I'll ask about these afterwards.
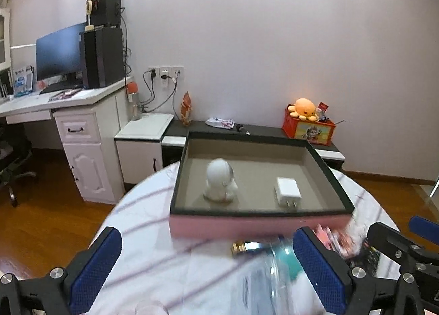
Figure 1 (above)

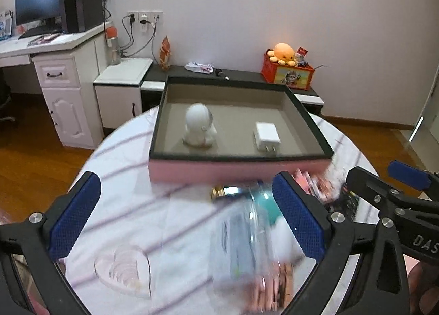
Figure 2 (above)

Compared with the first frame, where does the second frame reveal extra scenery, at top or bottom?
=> bottom
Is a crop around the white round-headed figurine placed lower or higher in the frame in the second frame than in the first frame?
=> higher
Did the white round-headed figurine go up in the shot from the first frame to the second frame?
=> yes
